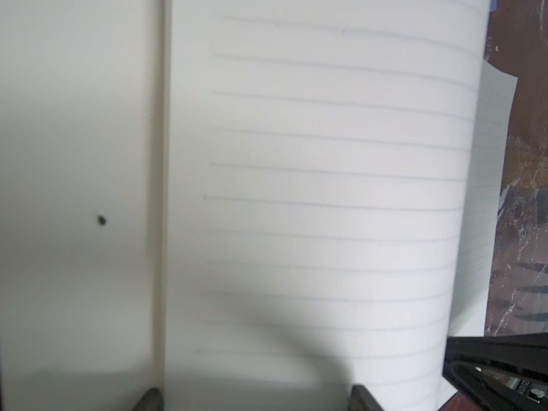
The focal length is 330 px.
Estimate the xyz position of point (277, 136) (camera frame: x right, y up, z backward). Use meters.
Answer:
(0.001, 0.016, -0.086)

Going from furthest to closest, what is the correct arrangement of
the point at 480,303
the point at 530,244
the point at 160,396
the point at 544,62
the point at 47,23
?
the point at 530,244 → the point at 544,62 → the point at 480,303 → the point at 160,396 → the point at 47,23

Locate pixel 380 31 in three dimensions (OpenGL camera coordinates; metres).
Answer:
(0.026, 0.041, -0.087)

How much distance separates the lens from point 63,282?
0.075 metres

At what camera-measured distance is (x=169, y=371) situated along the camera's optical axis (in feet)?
0.297

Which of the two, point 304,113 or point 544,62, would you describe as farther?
point 544,62

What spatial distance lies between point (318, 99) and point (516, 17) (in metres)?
0.252

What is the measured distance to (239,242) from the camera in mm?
89

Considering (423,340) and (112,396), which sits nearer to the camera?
(112,396)

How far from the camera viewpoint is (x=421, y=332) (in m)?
0.105

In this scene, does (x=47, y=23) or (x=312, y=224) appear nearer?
(x=47, y=23)

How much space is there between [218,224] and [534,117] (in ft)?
1.109

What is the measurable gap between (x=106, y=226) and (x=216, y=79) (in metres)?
0.043

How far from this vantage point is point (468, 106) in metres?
0.105

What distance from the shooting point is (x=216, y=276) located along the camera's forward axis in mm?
89

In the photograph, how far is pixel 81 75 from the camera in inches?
2.83

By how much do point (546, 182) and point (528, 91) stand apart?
0.411ft

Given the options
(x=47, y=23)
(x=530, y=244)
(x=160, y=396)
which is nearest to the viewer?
(x=47, y=23)

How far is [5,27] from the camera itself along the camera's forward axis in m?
0.063

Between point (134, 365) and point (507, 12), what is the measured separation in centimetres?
29.7

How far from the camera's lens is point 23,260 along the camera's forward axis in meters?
0.070

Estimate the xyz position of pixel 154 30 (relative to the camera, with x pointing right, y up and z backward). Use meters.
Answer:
(-0.028, 0.038, -0.077)
